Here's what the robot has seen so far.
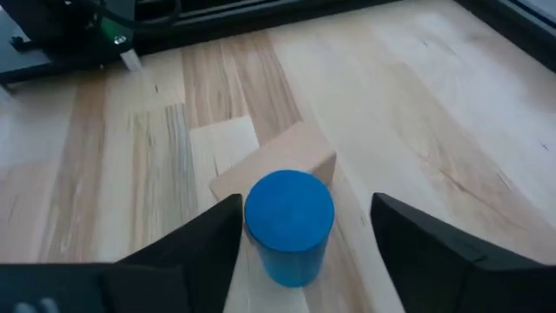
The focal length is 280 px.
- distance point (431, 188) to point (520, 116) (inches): 4
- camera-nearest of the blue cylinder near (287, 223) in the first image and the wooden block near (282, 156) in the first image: blue cylinder
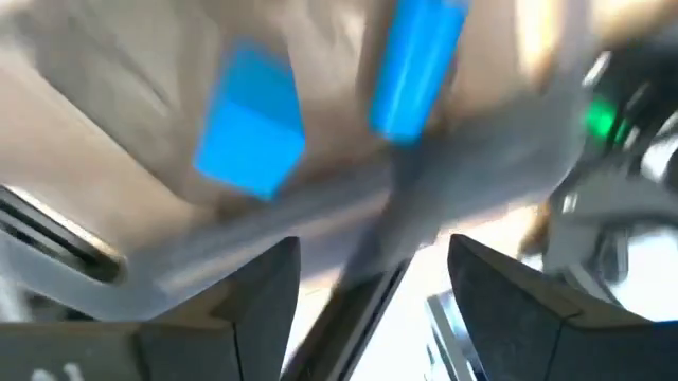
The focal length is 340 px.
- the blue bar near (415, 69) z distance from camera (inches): 6
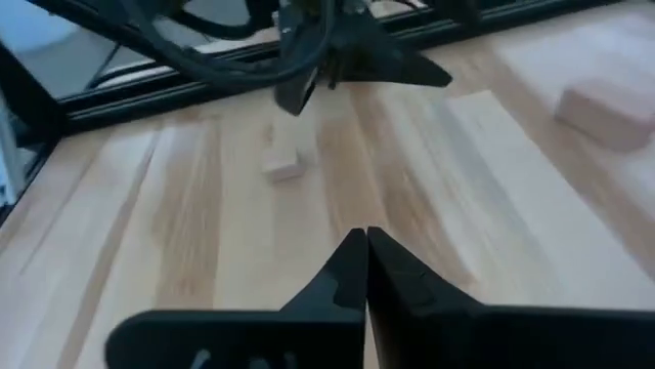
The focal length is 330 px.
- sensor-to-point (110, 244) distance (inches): 11
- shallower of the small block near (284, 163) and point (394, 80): point (394, 80)
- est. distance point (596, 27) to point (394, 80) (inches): 12
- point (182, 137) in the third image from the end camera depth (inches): 8
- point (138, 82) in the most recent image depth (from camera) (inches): 17
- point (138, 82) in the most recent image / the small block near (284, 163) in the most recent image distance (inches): 11
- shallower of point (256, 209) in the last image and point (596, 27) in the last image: point (256, 209) in the last image
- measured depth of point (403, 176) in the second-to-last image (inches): 9
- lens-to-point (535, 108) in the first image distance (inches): 8
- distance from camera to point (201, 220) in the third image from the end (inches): 3
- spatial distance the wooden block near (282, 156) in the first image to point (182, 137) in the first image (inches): 3
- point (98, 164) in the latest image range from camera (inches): 15
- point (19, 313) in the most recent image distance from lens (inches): 10
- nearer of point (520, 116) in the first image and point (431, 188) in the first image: point (431, 188) in the first image
